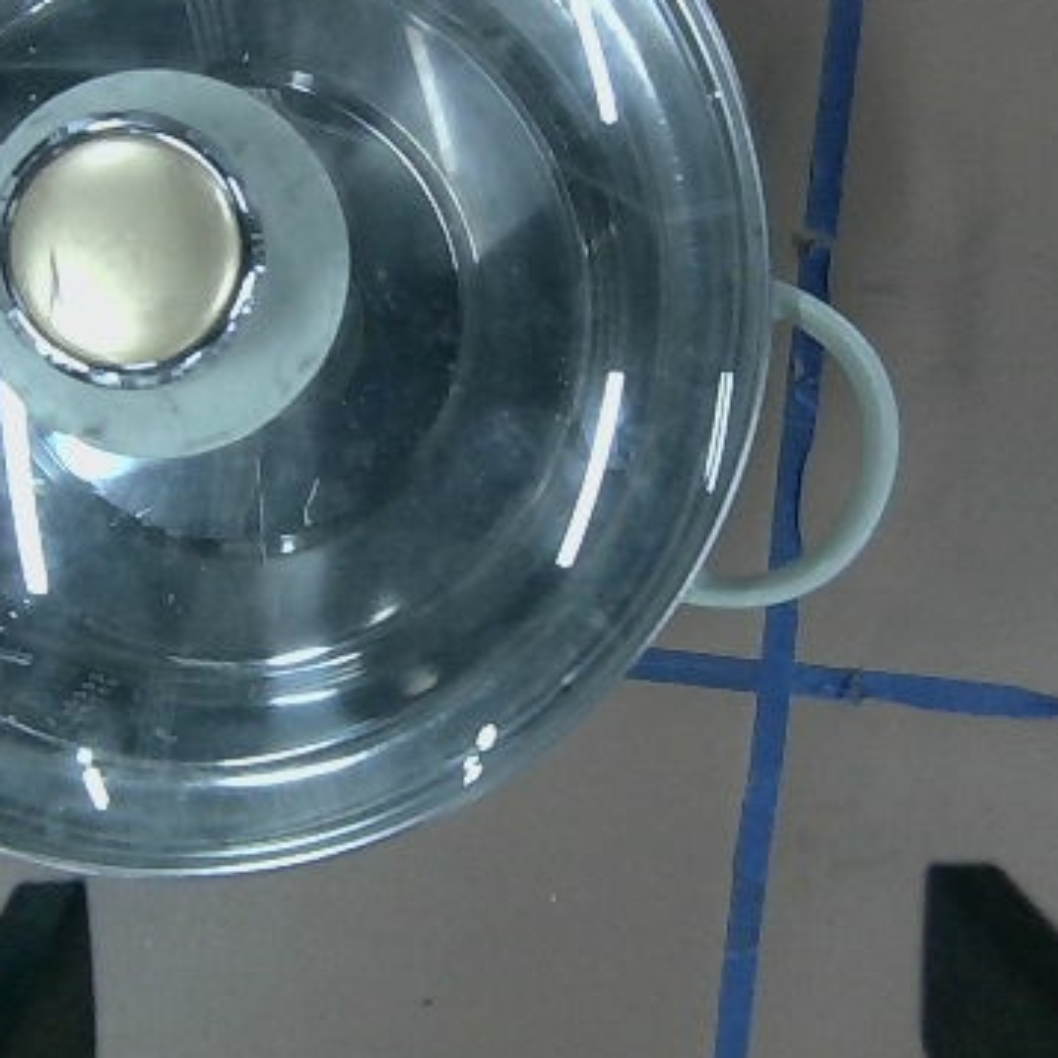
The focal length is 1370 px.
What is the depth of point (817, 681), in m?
0.412
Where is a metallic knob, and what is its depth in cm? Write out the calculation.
Location: (125, 249)
Edges: (42, 166), (212, 336)
Apparent size = √((212 - 42)² + (336 - 166)²) = 240 px
Actual size ≈ 3.9 cm
Depth = focal length × actual size / apparent size = 1370 × 3.9 / 240 = 22.3 cm
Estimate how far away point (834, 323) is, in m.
0.290
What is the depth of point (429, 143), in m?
0.365
